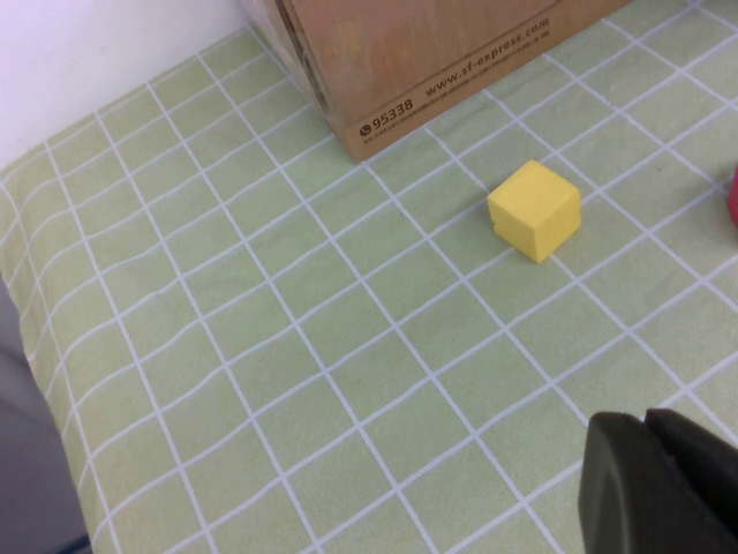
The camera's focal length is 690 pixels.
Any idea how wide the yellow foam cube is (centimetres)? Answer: 4.8 centimetres.
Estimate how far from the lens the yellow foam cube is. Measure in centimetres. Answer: 38.0 centimetres.
